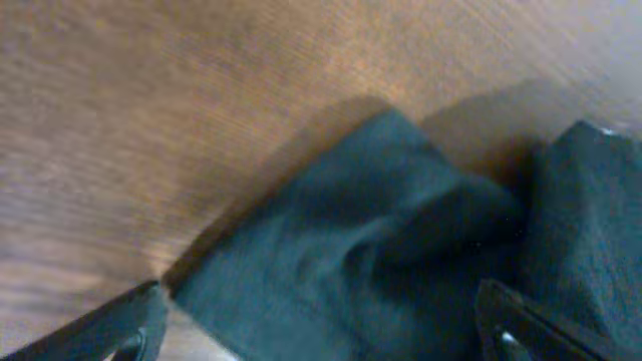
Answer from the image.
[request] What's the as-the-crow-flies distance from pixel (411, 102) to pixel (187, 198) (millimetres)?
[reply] roughly 96 millimetres
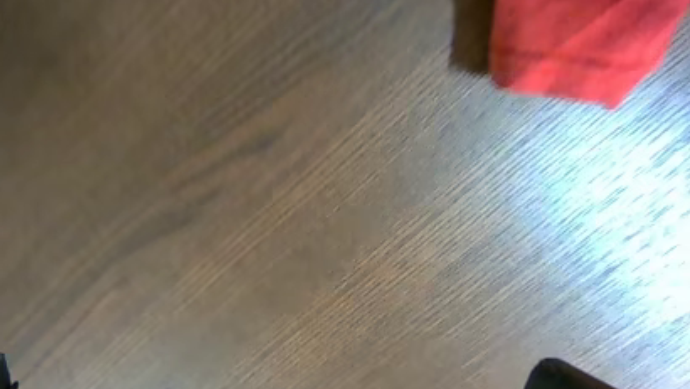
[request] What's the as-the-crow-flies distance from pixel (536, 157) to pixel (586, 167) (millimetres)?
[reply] roughly 23 millimetres
